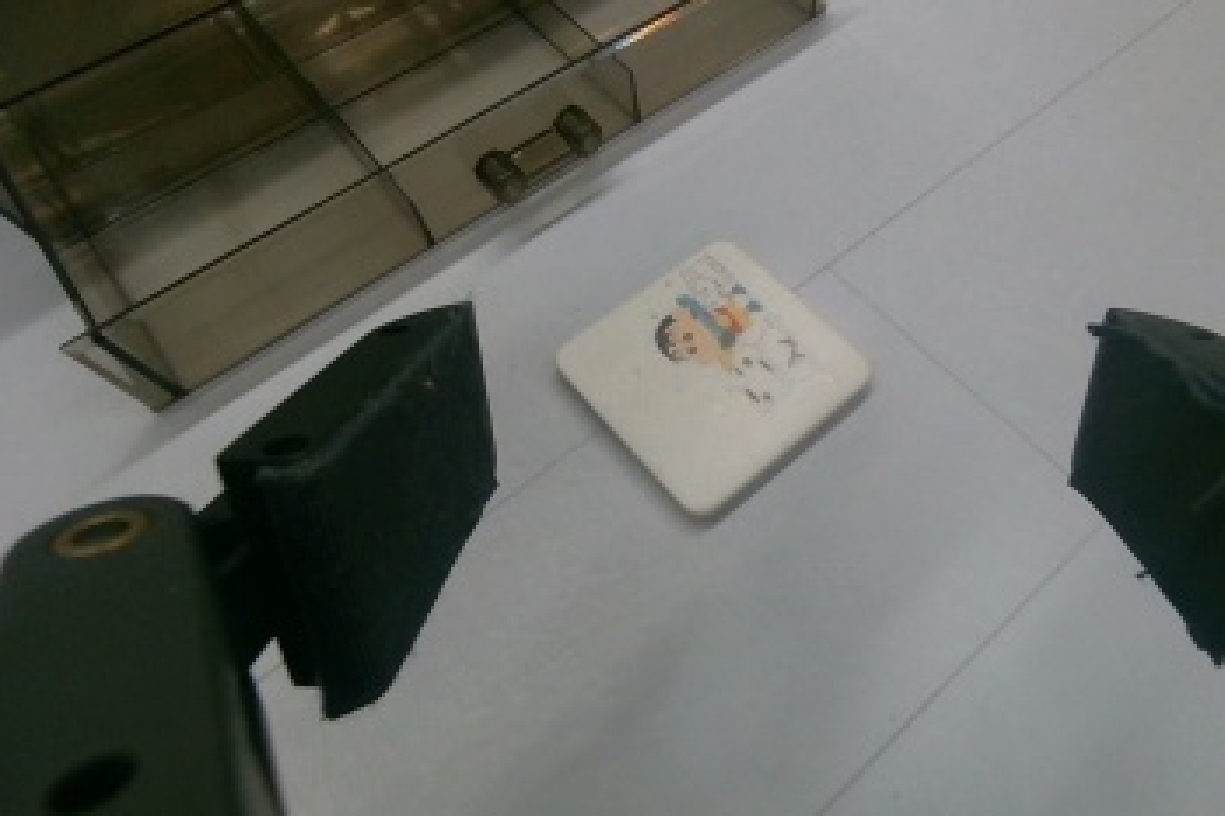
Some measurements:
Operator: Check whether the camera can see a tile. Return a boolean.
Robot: true
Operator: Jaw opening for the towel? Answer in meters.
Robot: not in frame
